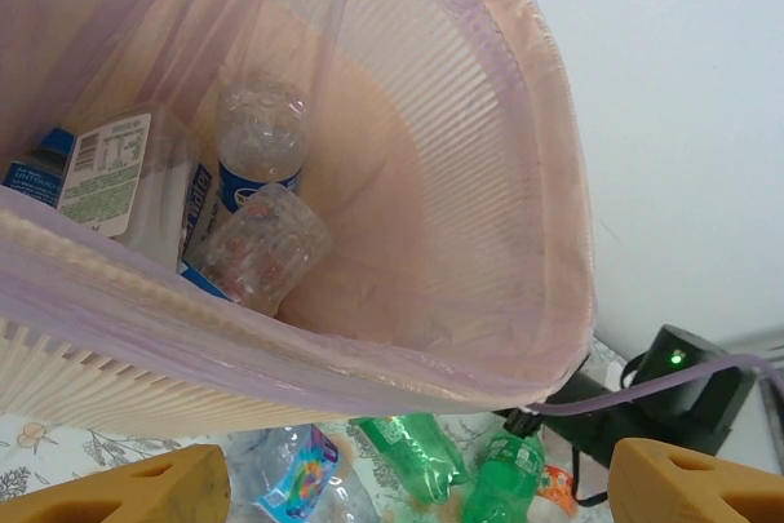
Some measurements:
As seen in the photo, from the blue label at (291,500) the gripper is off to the right.
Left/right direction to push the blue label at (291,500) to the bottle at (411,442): right.
